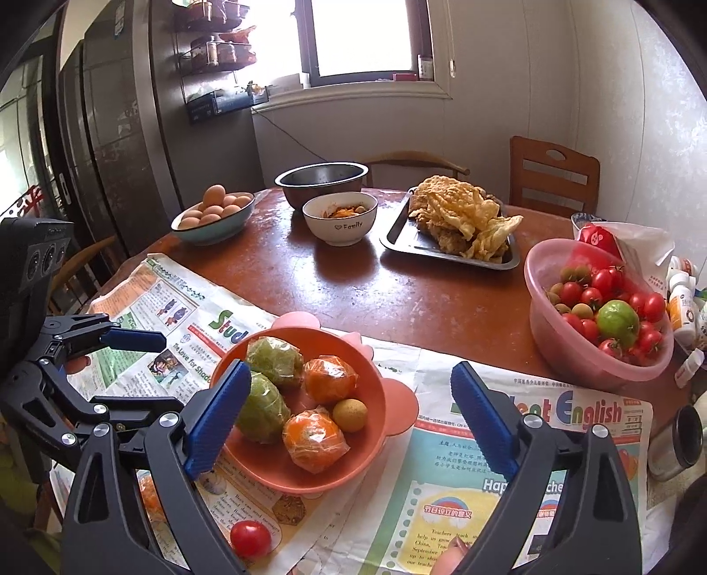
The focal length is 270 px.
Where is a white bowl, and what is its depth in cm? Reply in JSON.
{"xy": [335, 230], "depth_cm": 37.2}
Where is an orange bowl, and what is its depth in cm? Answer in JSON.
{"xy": [391, 402], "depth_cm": 18.4}
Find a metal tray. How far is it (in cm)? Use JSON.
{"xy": [403, 238], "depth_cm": 41.8}
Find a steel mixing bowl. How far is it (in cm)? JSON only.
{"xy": [300, 188], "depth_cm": 45.1}
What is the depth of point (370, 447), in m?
0.161
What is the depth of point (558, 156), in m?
0.720
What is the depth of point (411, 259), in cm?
37.1
